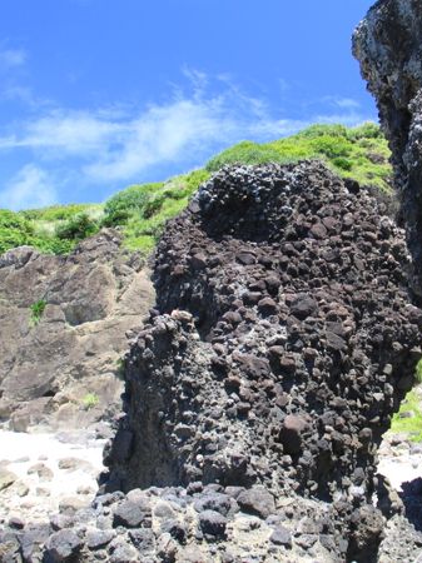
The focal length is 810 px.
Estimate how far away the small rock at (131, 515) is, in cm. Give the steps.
Edges: (112, 514), (145, 514)
True span ~ 14.4 cm
Span in pixels = 145 - 112 = 33 px
Depth = focal length * true span / span in pixels = 810 * 14.4 / 33 = 353.5 cm
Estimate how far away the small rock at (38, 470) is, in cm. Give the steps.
Edges: (28, 468), (53, 476)
True span ~ 33.7 cm
Span in pixels = sqrt((53 - 28)**2 + (476 - 468)**2) = 26 px
Depth = focal length * true span / span in pixels = 810 * 33.7 / 26 = 1049.9 cm
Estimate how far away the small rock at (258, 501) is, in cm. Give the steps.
Edges: (237, 501), (275, 501)
True span ~ 19.1 cm
Span in pixels = 275 - 237 = 38 px
Depth = focal length * true span / span in pixels = 810 * 19.1 / 38 = 407.1 cm
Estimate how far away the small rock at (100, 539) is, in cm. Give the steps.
Edges: (85, 542), (116, 535)
True span ~ 13.4 cm
Span in pixels = sqrt((116 - 85)**2 + (542 - 535)**2) = 32 px
Depth = focal length * true span / span in pixels = 810 * 13.4 / 32 = 339.2 cm
